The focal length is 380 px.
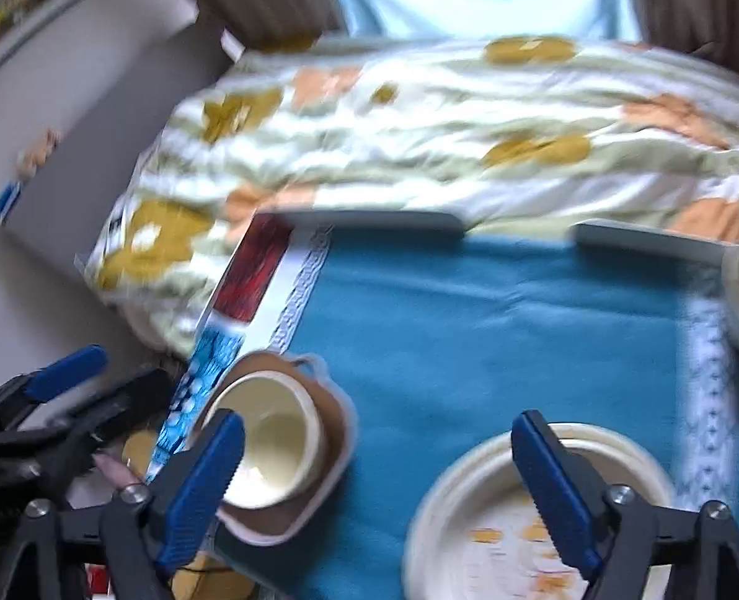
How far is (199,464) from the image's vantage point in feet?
0.292

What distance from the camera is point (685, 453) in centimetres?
20.9

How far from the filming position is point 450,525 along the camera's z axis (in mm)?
222

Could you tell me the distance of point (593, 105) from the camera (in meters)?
0.671

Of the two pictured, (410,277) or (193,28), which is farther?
(193,28)

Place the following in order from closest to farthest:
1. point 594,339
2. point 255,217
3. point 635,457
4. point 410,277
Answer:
point 635,457, point 594,339, point 410,277, point 255,217

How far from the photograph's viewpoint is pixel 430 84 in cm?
85.0

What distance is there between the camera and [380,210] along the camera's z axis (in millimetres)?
413

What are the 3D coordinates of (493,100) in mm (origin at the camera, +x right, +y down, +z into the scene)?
(293, -478, 784)

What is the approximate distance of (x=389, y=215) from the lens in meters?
0.414

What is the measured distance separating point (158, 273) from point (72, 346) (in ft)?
1.889

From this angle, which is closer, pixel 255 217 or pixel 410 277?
pixel 410 277

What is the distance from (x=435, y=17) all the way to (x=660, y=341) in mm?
1406

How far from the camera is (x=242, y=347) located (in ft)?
1.385

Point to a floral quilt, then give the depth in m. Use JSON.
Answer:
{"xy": [467, 138], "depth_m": 0.742}

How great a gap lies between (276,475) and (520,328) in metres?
0.255

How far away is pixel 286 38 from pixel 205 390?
56.66 inches

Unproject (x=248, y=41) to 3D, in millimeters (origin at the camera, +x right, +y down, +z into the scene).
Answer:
(-508, -1084, 1266)
